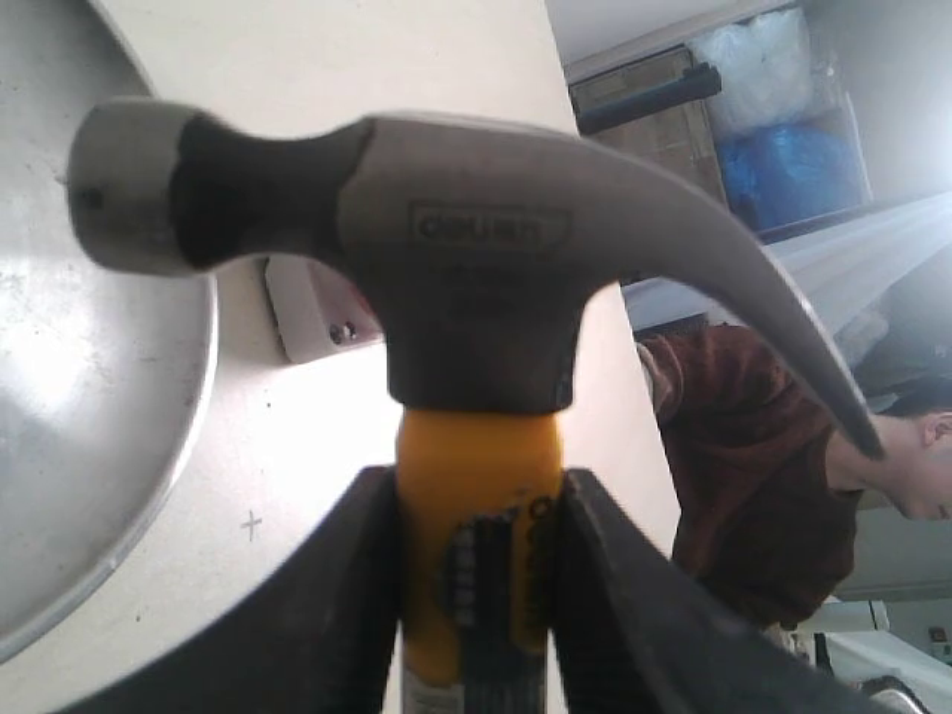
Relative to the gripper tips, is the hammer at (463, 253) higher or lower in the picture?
The hammer at (463, 253) is higher in the picture.
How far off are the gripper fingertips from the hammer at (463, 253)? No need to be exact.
Looks like 5cm.
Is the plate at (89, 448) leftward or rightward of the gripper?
Left for the plate at (89, 448).
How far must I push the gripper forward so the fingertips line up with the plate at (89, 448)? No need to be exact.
Approximately 7cm.
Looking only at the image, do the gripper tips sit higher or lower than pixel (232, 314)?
The gripper tips are lower in the image.
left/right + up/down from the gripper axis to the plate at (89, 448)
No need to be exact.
It's 10cm to the left and 3cm down.
